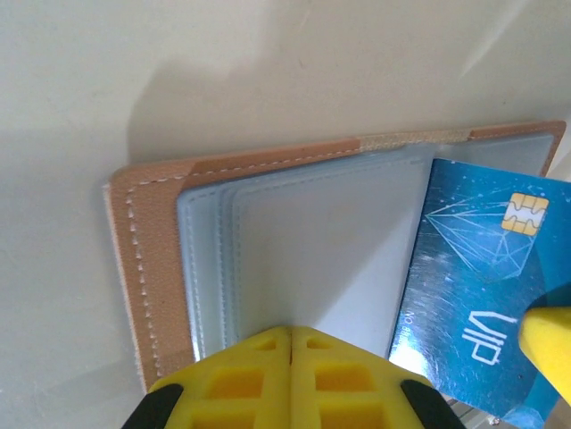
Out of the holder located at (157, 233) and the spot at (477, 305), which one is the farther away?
the spot at (477, 305)
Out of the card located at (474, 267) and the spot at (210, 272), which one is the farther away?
the card located at (474, 267)
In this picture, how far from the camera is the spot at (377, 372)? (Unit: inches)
2.6 inches
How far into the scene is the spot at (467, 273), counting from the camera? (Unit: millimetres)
104 millimetres
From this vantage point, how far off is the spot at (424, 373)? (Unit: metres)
0.120 metres
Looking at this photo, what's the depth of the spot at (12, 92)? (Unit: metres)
0.051 metres
